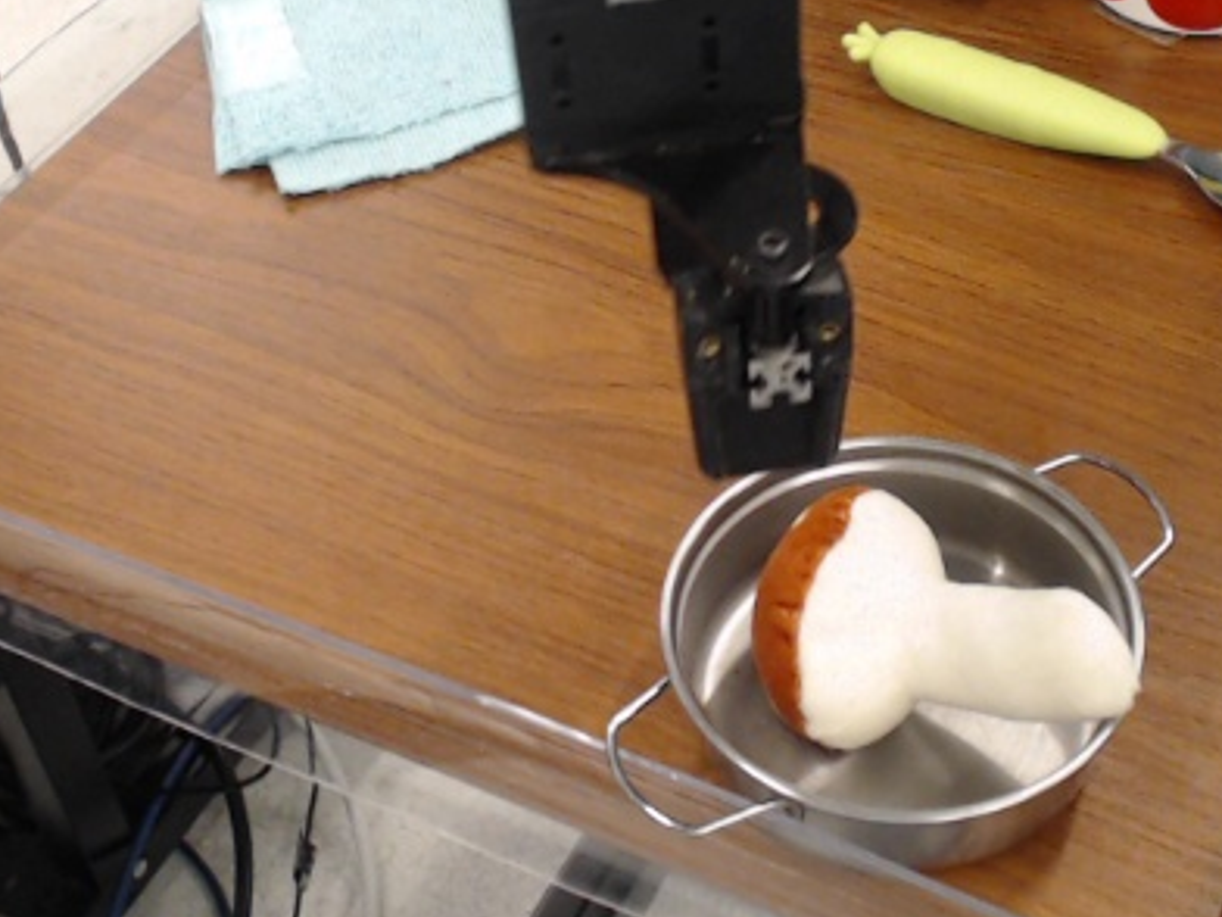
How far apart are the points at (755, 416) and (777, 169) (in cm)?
5.0
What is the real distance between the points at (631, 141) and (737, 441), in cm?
5.9
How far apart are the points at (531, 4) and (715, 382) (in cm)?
6.9
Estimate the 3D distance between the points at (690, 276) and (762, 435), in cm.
4.0
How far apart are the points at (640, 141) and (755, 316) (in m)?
0.035
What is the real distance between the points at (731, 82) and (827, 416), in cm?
6.1
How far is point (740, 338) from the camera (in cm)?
31.1
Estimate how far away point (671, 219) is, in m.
0.380
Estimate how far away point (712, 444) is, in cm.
33.0
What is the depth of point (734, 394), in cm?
33.2
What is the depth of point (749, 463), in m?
0.344
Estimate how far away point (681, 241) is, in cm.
38.4
